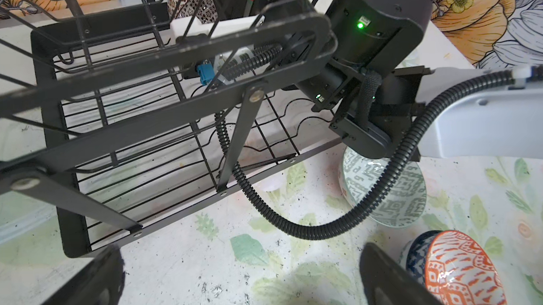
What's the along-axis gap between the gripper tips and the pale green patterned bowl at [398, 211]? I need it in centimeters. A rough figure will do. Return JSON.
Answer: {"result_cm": 18}
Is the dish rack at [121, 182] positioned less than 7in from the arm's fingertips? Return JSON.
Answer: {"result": false}
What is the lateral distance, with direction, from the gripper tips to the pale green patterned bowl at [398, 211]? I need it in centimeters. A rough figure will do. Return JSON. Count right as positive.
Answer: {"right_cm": 22}
